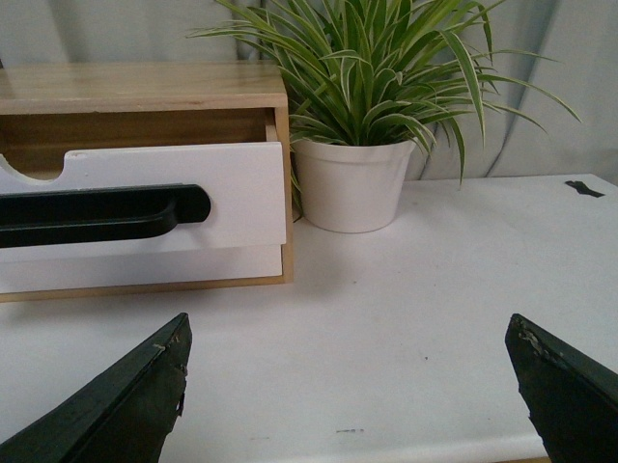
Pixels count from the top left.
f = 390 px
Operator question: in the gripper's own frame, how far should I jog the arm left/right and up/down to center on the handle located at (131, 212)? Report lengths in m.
left: 0.129 metres / down: 0.047 metres
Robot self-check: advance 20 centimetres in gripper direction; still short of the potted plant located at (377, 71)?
yes
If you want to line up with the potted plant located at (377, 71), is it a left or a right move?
right
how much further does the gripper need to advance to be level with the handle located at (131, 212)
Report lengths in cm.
roughly 15.7 centimetres
